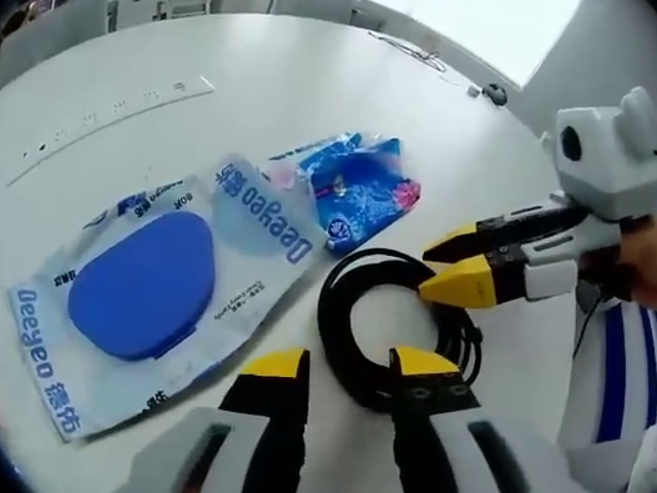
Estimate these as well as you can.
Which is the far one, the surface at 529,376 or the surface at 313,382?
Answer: The surface at 529,376 is more distant.
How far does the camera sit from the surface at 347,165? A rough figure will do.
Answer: It's 21 centimeters away.
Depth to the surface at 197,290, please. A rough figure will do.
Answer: 13 centimeters.
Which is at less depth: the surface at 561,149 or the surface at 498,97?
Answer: The surface at 561,149, by the look of it.
